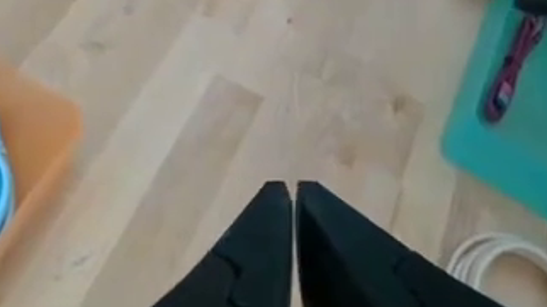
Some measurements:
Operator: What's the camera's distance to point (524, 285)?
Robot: Its depth is about 47.9 centimeters.
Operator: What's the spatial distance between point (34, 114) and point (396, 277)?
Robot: The distance is about 40.2 centimeters.
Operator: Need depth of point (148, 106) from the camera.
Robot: Point (148, 106) sits about 44.7 centimeters away.
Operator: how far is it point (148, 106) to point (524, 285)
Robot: The distance is about 34.5 centimeters.
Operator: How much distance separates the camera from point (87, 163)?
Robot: About 41.2 centimeters from the camera.
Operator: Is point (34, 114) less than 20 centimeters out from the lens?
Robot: No.
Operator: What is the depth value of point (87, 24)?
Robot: Approximately 46.1 centimeters.
